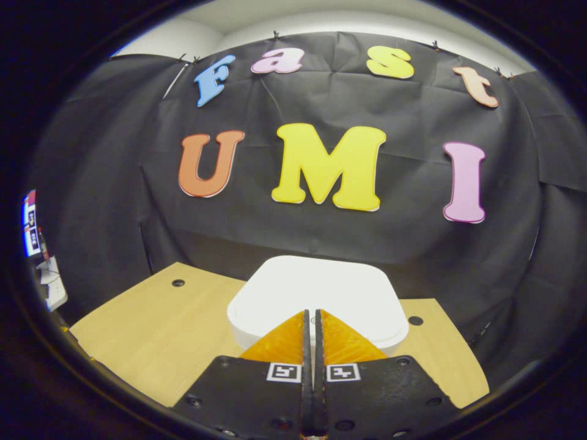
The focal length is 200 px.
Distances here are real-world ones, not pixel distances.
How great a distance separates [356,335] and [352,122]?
63.1cm

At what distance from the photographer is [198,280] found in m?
0.671

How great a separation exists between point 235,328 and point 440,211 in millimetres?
616

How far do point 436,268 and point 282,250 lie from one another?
53.4cm

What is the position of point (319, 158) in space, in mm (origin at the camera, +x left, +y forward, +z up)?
(-76, 577, 216)

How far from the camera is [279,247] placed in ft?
2.131

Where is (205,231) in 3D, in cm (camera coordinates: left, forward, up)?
(33.9, 70.2, -4.6)

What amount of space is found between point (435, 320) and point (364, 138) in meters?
0.708

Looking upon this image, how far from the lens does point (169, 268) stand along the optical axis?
0.725 m

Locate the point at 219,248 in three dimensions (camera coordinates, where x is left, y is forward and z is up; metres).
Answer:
(0.285, 0.706, -0.119)

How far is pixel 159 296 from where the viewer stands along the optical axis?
1.711 feet

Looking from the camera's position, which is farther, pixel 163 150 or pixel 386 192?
pixel 163 150

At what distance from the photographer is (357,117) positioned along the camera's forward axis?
0.526m

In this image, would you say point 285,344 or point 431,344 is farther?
point 431,344

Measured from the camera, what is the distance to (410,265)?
540 millimetres

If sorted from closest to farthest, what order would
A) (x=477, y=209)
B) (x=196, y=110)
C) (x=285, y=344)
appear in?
(x=285, y=344)
(x=477, y=209)
(x=196, y=110)

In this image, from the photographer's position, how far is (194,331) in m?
0.404

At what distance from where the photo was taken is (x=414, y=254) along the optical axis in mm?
528

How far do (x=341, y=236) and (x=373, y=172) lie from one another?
24.8 cm

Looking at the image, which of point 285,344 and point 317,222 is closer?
point 285,344

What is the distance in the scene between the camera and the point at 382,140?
0.513 meters

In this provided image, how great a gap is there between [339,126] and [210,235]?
624 mm

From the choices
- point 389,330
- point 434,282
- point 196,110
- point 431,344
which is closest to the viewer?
point 389,330
